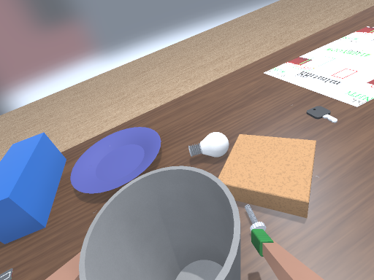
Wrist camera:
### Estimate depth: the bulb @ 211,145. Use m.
0.287 m.

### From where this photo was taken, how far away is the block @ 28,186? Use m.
0.291 m.

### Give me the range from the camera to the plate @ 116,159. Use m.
0.363 m.

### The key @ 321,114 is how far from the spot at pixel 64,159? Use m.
0.443 m.

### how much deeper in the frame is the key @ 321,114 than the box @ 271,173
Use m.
0.087 m.

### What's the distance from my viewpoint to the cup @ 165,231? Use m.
0.173 m.

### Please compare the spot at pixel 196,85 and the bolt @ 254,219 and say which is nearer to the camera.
The bolt @ 254,219.

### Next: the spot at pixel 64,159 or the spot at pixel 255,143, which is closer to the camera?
The spot at pixel 255,143.

